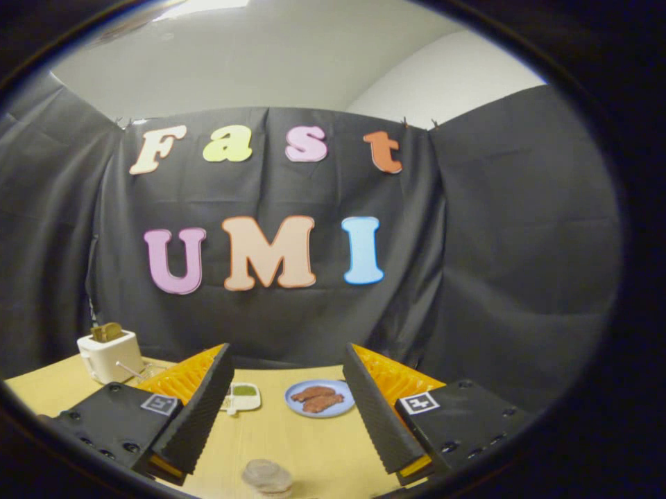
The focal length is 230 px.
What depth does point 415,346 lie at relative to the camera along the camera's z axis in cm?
83.0

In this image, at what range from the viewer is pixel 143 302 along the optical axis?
2.314 feet

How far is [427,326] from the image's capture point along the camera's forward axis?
84.8cm

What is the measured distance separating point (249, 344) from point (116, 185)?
1.10 m

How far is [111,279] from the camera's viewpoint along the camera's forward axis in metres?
0.67

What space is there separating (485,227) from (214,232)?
1.03m

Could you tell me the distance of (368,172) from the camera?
934 millimetres

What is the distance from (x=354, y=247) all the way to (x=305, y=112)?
78.6 centimetres

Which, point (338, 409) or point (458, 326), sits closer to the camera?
point (338, 409)

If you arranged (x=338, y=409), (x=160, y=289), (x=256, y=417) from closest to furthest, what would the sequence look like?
(x=256, y=417) < (x=338, y=409) < (x=160, y=289)

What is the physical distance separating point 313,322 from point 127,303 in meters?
0.86

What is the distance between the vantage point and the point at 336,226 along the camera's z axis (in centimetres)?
88.2

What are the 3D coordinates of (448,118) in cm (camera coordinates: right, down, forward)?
(58.2, -70.6, 79.7)

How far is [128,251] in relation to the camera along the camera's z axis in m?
0.70

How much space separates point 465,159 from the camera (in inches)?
29.98

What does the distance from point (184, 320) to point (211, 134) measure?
972 mm

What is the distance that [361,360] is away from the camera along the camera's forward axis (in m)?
0.12

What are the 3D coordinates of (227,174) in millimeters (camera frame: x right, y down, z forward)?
(-422, -366, 825)

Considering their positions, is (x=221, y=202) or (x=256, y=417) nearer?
(x=256, y=417)

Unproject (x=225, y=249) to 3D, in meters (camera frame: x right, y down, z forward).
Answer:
(-0.403, -0.001, 0.795)

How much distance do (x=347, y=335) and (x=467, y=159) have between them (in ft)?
3.09

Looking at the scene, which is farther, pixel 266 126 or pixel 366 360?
pixel 266 126

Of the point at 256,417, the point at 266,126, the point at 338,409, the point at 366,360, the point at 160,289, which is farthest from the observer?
the point at 266,126
